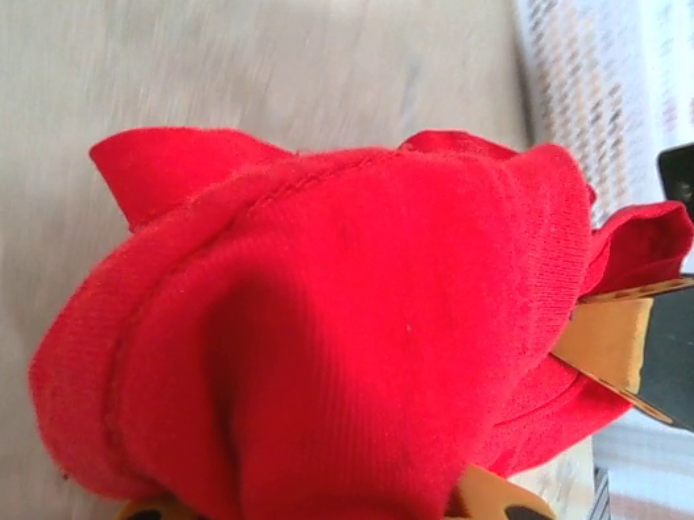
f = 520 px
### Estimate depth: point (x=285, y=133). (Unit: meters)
Point (x=285, y=133) has a depth from the camera of 0.229 meters.

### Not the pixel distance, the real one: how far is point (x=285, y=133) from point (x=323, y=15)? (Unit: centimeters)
The direct distance between point (x=285, y=133) and point (x=323, y=15) works out to 6.9 centimeters.

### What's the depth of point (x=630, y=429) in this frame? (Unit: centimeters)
The distance from the camera to point (x=630, y=429) is 71.0 centimeters.

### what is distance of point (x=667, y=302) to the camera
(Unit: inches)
The depth of point (x=667, y=302) is 7.5 inches.

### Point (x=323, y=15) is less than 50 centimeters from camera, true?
yes

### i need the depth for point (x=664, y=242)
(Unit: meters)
Point (x=664, y=242) sits 0.208 meters from the camera.

